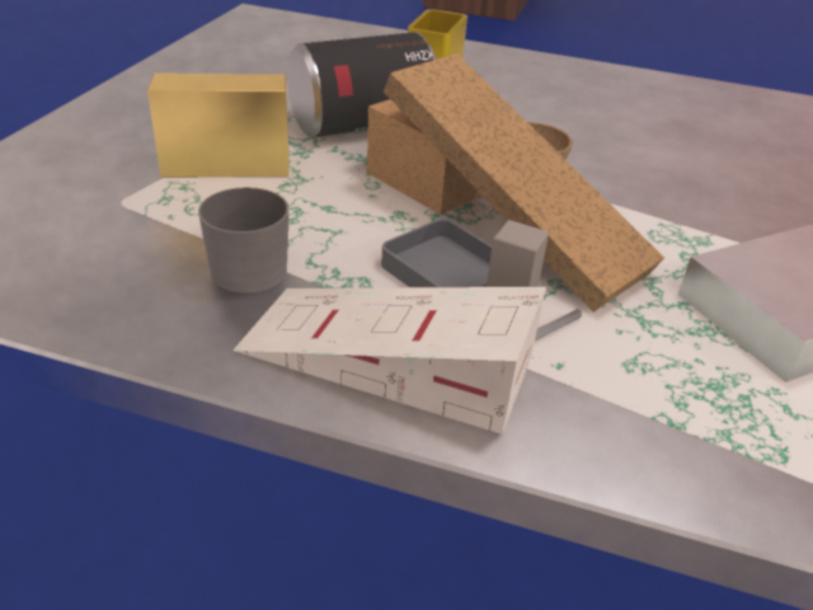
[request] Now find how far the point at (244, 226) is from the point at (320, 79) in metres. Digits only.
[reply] 0.162
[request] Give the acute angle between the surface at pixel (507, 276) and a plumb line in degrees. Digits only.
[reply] 0
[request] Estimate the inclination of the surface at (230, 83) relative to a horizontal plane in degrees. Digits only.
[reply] 0
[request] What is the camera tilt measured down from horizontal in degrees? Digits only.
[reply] 38
